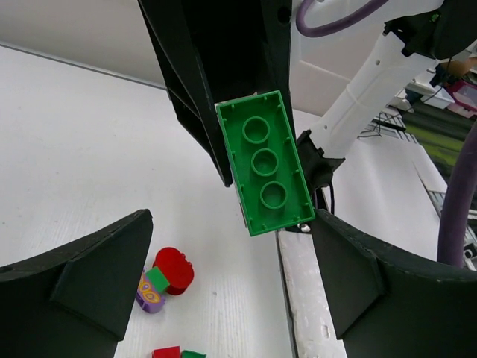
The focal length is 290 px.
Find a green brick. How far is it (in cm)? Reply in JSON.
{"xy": [264, 159], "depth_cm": 13.8}
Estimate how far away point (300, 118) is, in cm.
79.8
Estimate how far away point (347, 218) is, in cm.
63.0
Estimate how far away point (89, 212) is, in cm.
43.5
